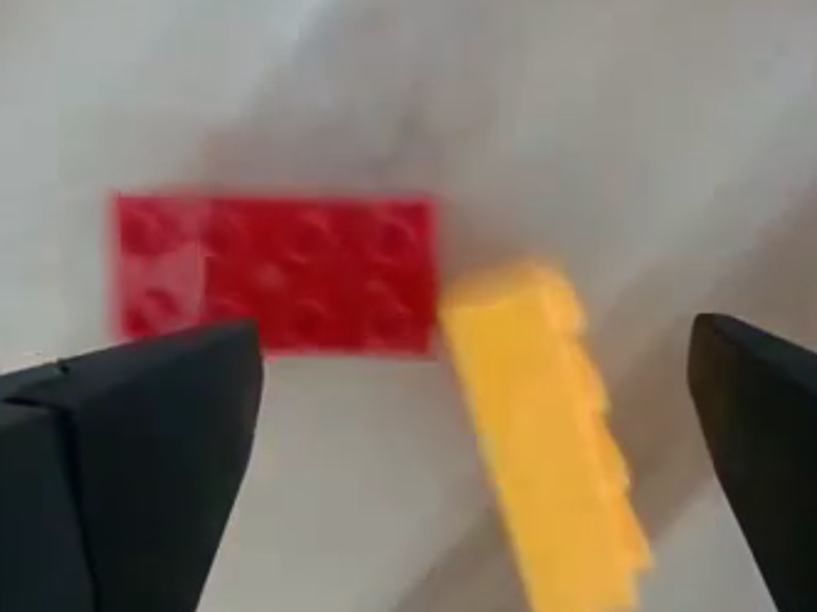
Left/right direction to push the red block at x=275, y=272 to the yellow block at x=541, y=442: right.
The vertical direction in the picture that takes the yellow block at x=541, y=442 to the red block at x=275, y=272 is up.
